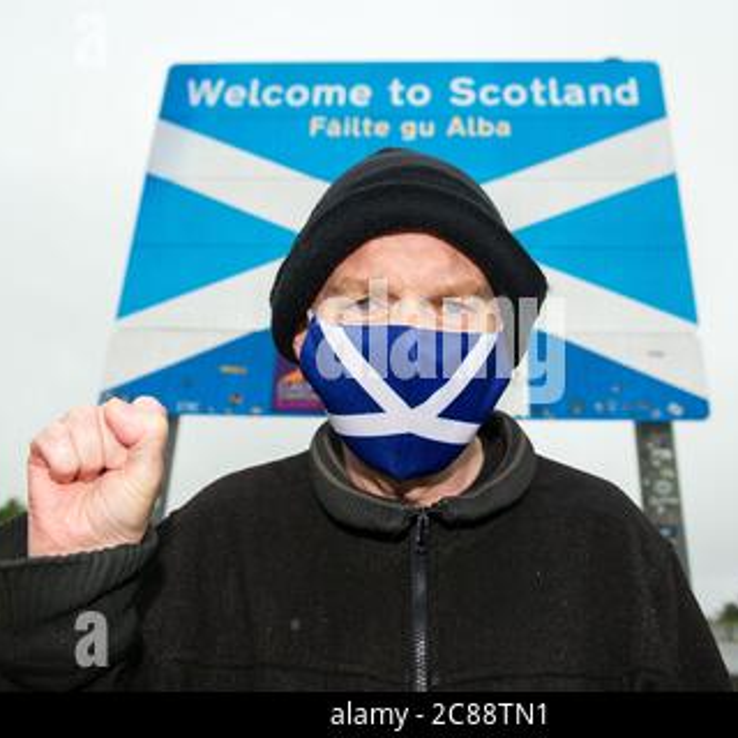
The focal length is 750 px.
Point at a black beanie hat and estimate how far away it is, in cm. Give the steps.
Pixel: (397, 211)
Edges: (294, 243), (508, 231)
Apparent size = sqrt((508 - 294)**2 + (243 - 231)**2) = 214 px
Physical size ~ 17.0 cm
Depth = focal length * physical size / apparent size = 750 * 17.0 / 214 = 59.6 cm
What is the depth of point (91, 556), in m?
0.428
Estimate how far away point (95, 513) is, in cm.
44.3
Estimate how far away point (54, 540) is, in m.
0.442
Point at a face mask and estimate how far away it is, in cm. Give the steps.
Pixel: (404, 390)
Edges: (300, 370), (496, 402)
Apparent size = sqrt((496 - 300)**2 + (402 - 370)**2) = 199 px
Physical size ~ 14.7 cm
Depth = focal length * physical size / apparent size = 750 * 14.7 / 199 = 55.4 cm
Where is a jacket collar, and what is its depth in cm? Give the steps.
Pixel: (446, 508)
Edges: (317, 494), (533, 471)
Apparent size = sqrt((533 - 317)**2 + (494 - 471)**2) = 217 px
Physical size ~ 16.5 cm
Depth = focal length * physical size / apparent size = 750 * 16.5 / 217 = 57.0 cm
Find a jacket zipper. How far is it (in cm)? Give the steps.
Pixel: (420, 603)
Edges: (420, 513), (420, 690)
Apparent size = 690 - 513 = 177 px
Physical size ~ 12.1 cm
Depth = focal length * physical size / apparent size = 750 * 12.1 / 177 = 51.3 cm
